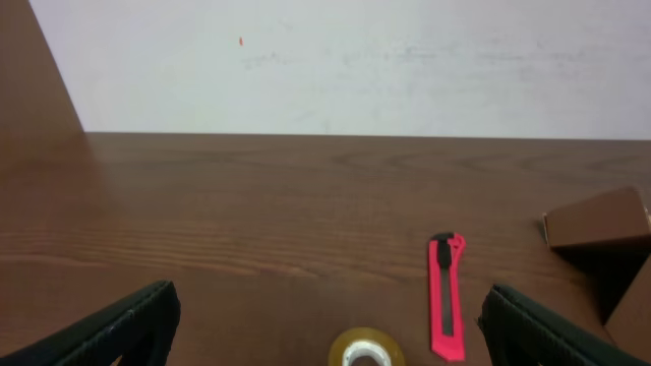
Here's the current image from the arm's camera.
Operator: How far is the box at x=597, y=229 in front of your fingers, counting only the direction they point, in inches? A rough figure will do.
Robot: approx. 6 in
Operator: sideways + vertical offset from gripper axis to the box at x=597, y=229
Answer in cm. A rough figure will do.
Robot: right 23 cm, down 9 cm
